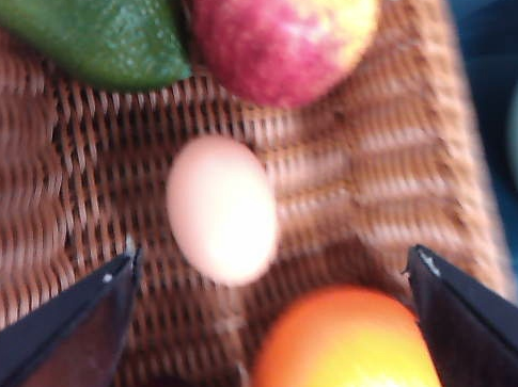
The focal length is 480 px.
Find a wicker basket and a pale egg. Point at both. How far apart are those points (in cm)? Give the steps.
Wicker basket: at (48, 166), depth ~ 20.0 cm
Pale egg: at (219, 193), depth ~ 18.1 cm
Offset across the image ~ 7.3 cm
Depth offset = 20.0 - 18.1 = 1.9 cm
Straight-line distance = sqrt(offset across the image**2 + depth offset**2) = sqrt(7.3**2 + 1.9**2) = 7.5 cm
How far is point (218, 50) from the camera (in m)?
0.178
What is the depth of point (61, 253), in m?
0.200
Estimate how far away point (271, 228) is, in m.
0.189
